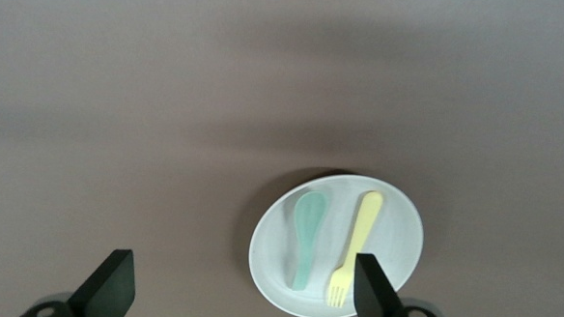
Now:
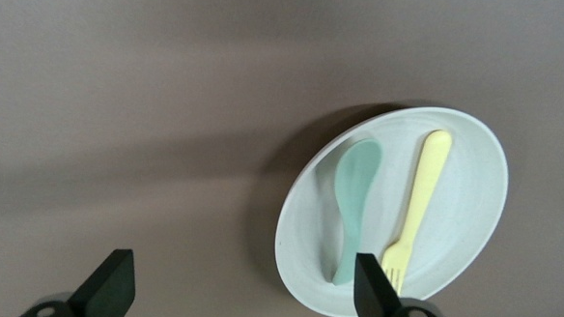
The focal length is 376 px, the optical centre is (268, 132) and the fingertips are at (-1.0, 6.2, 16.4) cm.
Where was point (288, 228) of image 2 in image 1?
[260, 242]
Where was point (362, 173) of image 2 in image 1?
[315, 213]
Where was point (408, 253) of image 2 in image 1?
[350, 277]
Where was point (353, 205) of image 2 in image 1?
[307, 235]
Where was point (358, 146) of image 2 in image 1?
[311, 194]
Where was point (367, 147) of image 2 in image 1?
[318, 196]
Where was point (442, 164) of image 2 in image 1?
[376, 216]
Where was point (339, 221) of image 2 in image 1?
[297, 245]
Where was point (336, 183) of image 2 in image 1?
[295, 216]
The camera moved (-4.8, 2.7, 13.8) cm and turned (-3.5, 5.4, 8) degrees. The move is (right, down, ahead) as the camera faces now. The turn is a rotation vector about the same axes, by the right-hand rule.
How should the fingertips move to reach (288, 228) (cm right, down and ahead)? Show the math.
Match in image 1: (260, 242)
Lens distortion: small
Corrected for the turn = (260, 242) rotated by (3.5, -5.4, -8) degrees = (239, 220)
Disparity in x = 239 - 288 = -49 px
Pixels from centre = 239 - 268 = -29 px
Depth = (focal length · move right - pixels from centre · move ahead) / disparity = (376 · (-4.8) - (-29) · 13.8) / (-49) = (-1804.8 - (-400.2)) / (-49) = -1404.6 / (-49) = 28.7 cm
Right of the camera = (x - centre x) · depth / focal length = (288 - 268) · 28.7 / 376 = 1.5 cm
Down from the camera = (y - centre y) · depth / focal length = (228 - 132) · 28.7 / 376 = 7.3 cm
From the fingertips = (right, down, depth) - fingertips = (1.5, 7.3, 28.7) - (-1.0, 6.2, 16.4) = (2.5, 1.1, 12.3) cm
If I closed now, would that point be between the fingertips? no
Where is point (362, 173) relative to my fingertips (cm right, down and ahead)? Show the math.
Match in image 1: (315, 213)
Lens distortion: small
Corrected for the turn = (315, 213) rotated by (3.5, -5.4, -8) degrees = (288, 184)
Disparity in x = 288 - 362 = -74 px
Pixels from centre = 288 - 268 = 20 px
Depth = (focal length · move right - pixels from centre · move ahead) / disparity = (376 · (-4.8) - 20 · 13.8) / (-74) = (-1804.8 - 276) / (-74) = -2080.8 / (-74) = 28.1 cm
Right of the camera = (x - centre x) · depth / focal length = (362 - 268) · 28.1 / 376 = 7.0 cm
Down from the camera = (y - centre y) · depth / focal length = (173 - 132) · 28.1 / 376 = 3.1 cm
From the fingertips = (right, down, depth) - fingertips = (7.0, 3.1, 28.1) - (-1.0, 6.2, 16.4) = (8.0, -3.1, 11.7) cm
If I closed now, would that point be between the fingertips? no
